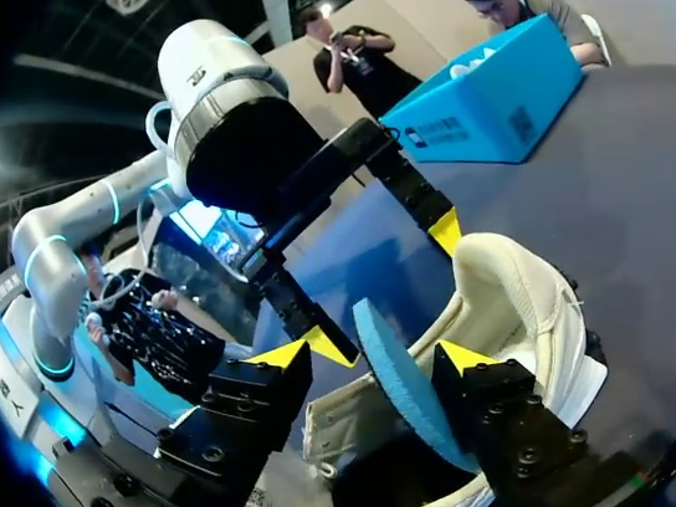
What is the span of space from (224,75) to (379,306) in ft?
1.011

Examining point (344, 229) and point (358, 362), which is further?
point (344, 229)

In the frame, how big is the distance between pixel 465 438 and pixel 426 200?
116mm

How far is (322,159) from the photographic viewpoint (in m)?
0.147

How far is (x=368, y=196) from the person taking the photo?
2.383ft

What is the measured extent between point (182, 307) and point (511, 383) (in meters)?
2.779

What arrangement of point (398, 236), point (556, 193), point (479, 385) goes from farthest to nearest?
point (398, 236), point (556, 193), point (479, 385)

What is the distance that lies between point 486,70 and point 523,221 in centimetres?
19.5

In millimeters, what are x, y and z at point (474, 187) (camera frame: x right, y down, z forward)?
(195, -97, 334)

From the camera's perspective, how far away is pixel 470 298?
113mm

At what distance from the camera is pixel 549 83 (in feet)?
0.763

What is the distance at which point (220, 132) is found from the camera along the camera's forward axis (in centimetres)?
9.4

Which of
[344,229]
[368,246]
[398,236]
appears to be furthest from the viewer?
[344,229]

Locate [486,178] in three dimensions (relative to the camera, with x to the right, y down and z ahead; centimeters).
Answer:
(21.1, -10.9, 32.1)

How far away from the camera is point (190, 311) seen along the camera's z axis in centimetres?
229.4

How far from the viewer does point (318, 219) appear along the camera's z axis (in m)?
1.926

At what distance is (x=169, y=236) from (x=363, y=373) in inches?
97.07

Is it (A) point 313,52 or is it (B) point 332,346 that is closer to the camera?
(B) point 332,346

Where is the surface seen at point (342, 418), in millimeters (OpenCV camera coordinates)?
(0, 88, 121)

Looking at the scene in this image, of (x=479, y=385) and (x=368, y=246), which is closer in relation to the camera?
(x=479, y=385)

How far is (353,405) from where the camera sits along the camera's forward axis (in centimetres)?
12.1

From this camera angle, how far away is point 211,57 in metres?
0.150

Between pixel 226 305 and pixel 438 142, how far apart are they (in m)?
2.413
